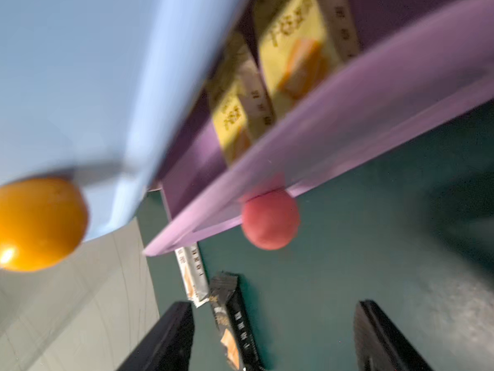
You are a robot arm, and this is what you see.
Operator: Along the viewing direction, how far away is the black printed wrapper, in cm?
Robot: That's 23.1 cm.
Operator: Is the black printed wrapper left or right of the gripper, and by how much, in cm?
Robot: Approximately 2.2 cm left.
